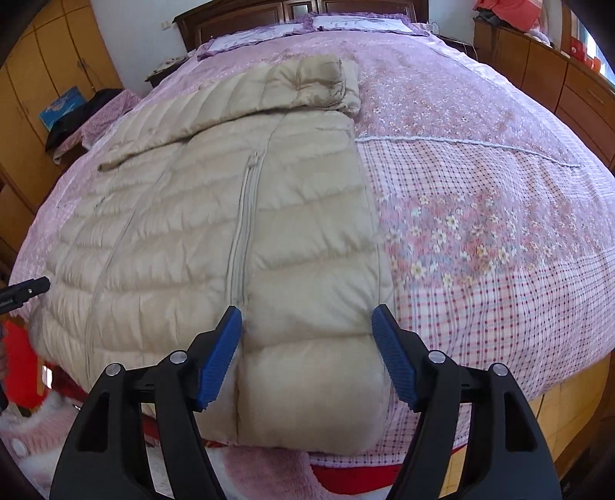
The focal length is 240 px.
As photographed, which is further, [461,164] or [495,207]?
[461,164]

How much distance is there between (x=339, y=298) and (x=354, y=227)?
0.156 feet

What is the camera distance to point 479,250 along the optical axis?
0.144 meters

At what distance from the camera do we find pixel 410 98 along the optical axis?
28.5 cm

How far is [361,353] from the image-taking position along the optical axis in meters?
0.109

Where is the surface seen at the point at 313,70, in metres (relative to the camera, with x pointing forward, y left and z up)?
(0.243, -0.010, 0.236)

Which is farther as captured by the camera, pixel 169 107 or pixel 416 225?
pixel 169 107

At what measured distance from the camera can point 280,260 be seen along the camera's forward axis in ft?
0.468

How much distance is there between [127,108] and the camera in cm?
117.3

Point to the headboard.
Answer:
(306, 8)

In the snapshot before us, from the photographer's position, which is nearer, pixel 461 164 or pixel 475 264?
pixel 475 264

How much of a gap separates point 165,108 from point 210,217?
310 millimetres

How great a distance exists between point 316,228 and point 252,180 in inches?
2.84

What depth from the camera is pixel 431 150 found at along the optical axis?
0.206 m

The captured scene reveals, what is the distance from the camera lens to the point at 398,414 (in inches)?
4.11

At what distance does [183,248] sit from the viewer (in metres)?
0.156

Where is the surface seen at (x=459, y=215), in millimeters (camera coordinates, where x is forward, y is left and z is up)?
(163, -124, 30)

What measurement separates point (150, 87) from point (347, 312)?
2.391m
